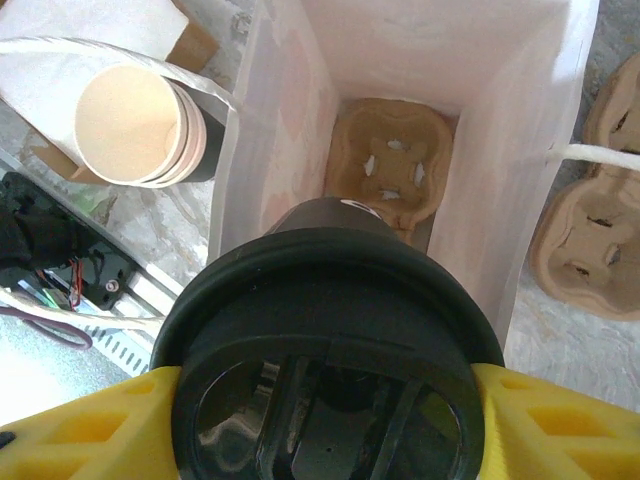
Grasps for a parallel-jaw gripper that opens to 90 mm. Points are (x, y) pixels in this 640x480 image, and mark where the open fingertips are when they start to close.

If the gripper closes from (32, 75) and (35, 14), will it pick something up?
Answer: No

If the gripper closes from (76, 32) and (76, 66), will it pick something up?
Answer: Yes

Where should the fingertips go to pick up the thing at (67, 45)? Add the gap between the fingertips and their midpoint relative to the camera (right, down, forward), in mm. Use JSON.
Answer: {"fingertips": [[76, 67], [79, 30]], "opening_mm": 39, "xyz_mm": [-257, -202, 408]}

